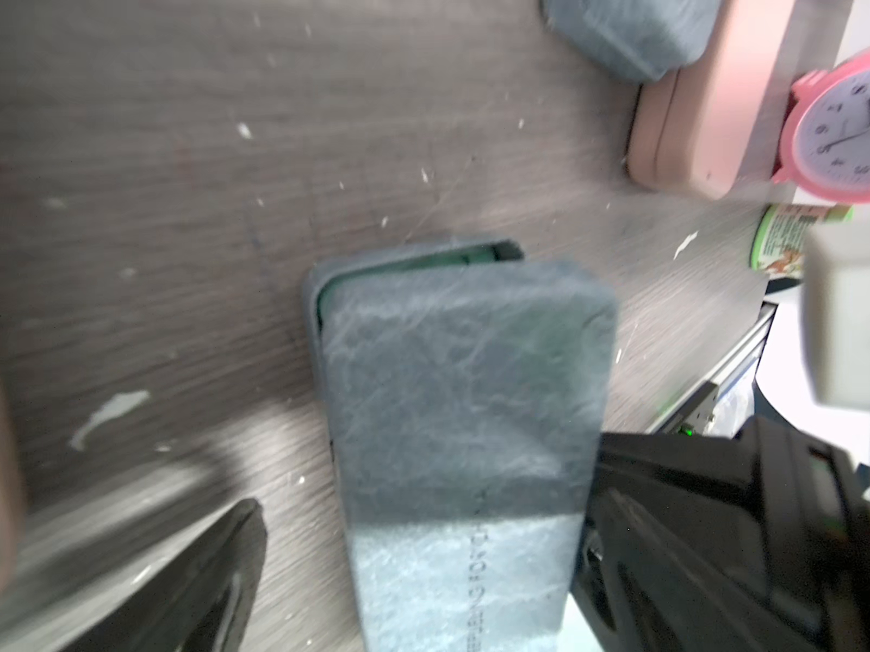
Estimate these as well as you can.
Depth reading at the pink case located at (697,110) in meters? Answer: 0.15
In the left-right direction, how far is the pink case located at (697,110) from the fingers in meters? Answer: right by 0.11
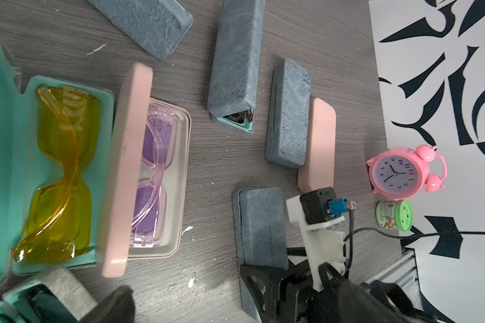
Depth reading at the pink case located at (316,174) in meters? Answer: 0.38
In the left-right direction, how far is the pink case located at (316,174) from the fingers in meters? Answer: right by 0.14
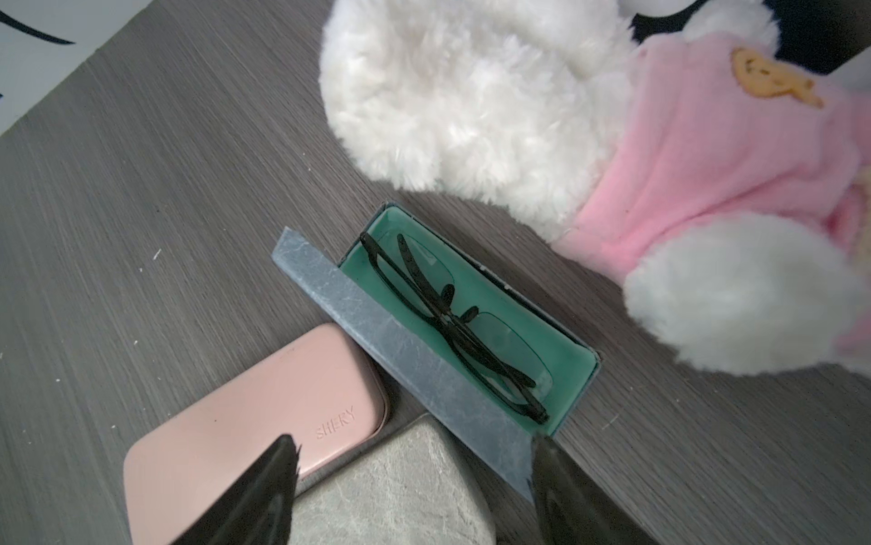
Depth reading at the plush toy in meters? Answer: 0.10
In the left-right direction, how far is the pink case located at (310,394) from the fingers in meters? Answer: left by 0.07
